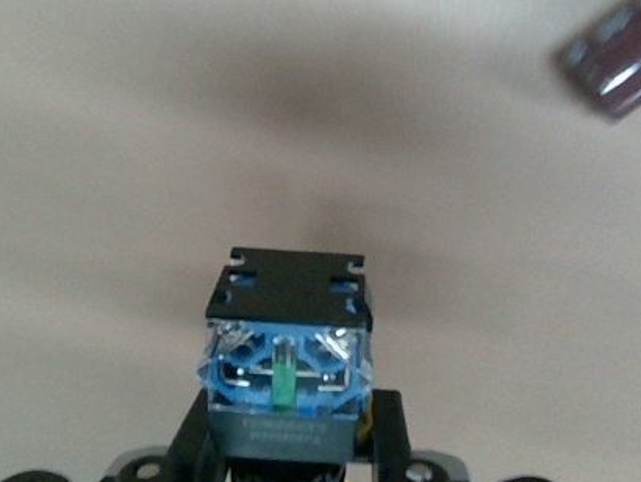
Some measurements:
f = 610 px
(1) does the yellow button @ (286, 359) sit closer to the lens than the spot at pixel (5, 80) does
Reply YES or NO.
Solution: YES.
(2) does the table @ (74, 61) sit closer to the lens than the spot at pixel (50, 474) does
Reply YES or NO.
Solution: NO.
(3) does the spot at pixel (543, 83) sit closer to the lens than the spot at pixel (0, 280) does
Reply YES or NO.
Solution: YES.
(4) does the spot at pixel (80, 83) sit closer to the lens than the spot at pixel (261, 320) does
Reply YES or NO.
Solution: NO.
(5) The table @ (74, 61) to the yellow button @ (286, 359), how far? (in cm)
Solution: 14.8 cm.
